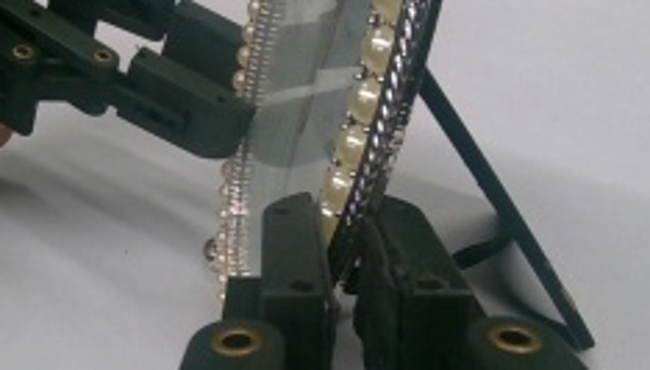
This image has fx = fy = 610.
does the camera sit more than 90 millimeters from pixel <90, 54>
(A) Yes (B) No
A
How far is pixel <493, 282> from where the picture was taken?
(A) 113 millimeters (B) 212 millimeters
B
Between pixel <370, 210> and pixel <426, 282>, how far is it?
21 millimeters
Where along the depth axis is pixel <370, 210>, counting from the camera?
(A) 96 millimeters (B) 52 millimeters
A
